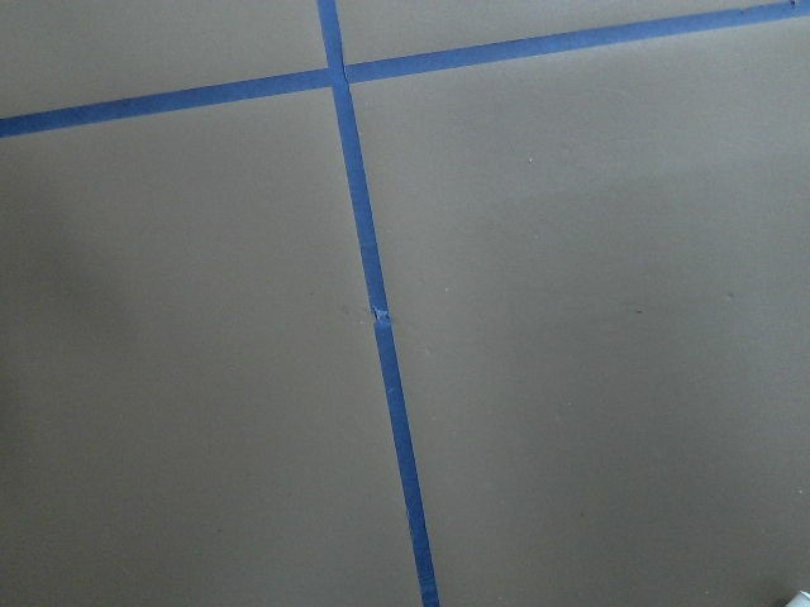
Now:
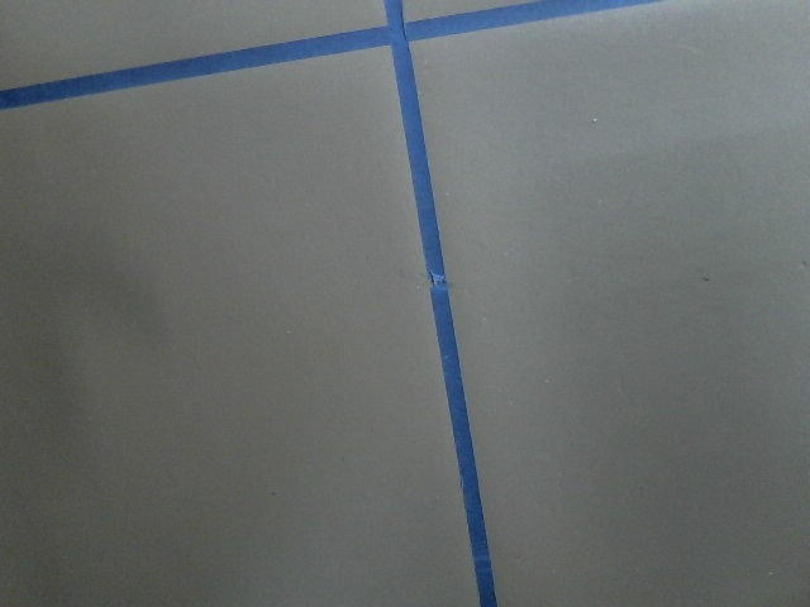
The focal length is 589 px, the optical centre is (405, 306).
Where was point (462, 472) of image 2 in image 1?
[407, 502]
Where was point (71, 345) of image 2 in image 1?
[12, 384]
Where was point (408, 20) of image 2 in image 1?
[348, 63]
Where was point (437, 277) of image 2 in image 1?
[380, 312]
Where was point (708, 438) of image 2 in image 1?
[643, 463]
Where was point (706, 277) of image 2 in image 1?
[638, 309]
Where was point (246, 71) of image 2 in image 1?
[188, 111]
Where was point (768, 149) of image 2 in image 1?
[694, 188]
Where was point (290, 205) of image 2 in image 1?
[233, 243]
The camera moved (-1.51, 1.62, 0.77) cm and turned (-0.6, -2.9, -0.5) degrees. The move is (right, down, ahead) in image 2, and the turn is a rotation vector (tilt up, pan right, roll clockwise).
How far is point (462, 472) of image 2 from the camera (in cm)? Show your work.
Match in image 1: (407, 502)
Lens distortion: small
With the camera's turn undone = (407, 502) rotated by (0.6, 2.9, 0.5) degrees = (435, 496)
Shift in x = 435 − 462 = -27 px
Pixels from centre = 435 − 405 = 30 px
Depth = (focal length × move right − pixels from centre × move ahead) ÷ shift = (589 × (-1.51) − 30 × 0.77) ÷ (-27) = (-889.39 − 23.1) ÷ (-27) = -912.49 ÷ (-27) = 33.8 cm
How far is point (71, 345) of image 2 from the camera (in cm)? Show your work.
Match in image 1: (12, 384)
Lens distortion: small
With the camera's turn undone = (12, 384) rotated by (0.6, 2.9, 0.5) degrees = (54, 372)
Shift in y = 372 − 345 = 27 px
Pixels from centre = 372 − 306 = 66 px
Depth = (focal length × move down − pixels from centre × move ahead) ÷ shift = (589 × 1.62 − 66 × 0.77) ÷ 27 = (954.18 − 50.82) ÷ 27 = 903.36 ÷ 27 = 33.5 cm
